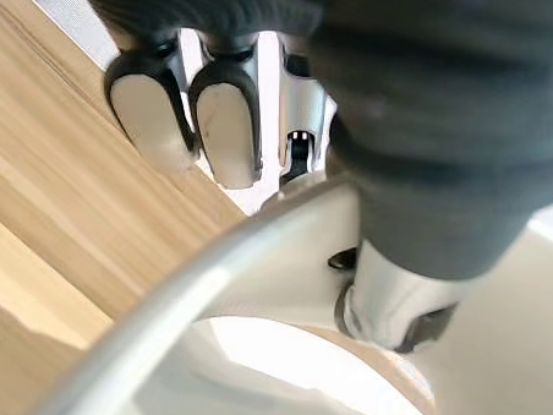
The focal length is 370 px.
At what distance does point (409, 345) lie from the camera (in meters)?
0.09

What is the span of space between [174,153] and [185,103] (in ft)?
0.05

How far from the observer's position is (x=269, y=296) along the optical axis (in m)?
0.08

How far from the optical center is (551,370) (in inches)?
4.23

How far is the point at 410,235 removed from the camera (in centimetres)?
6.4

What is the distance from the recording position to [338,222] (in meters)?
0.07

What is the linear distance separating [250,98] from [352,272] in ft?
0.15

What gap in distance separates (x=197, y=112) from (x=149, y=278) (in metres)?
0.06

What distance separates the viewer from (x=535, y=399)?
11.2cm

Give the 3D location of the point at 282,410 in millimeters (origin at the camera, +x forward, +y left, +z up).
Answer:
(125, -2, -70)

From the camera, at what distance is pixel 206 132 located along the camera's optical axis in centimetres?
9.2

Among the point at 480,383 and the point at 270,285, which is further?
the point at 480,383

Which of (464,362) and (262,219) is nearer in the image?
(262,219)

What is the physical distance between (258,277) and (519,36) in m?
0.06

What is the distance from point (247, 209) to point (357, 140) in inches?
2.92

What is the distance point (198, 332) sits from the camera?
0.11 m

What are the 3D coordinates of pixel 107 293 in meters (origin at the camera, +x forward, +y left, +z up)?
(0.110, 0.052, -0.026)

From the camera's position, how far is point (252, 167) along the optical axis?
0.10m

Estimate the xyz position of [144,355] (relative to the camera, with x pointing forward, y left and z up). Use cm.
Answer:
(5.5, 2.0, -2.2)

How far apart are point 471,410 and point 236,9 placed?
0.466ft

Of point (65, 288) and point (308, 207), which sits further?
point (65, 288)
